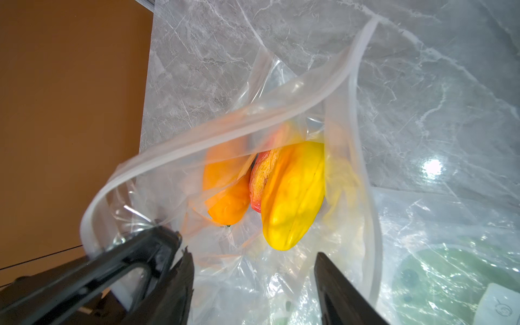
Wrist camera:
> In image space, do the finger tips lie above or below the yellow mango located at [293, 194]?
below
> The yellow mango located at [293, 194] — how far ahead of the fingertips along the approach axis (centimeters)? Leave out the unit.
8.0
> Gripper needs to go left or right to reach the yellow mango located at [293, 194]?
right
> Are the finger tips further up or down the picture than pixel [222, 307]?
up
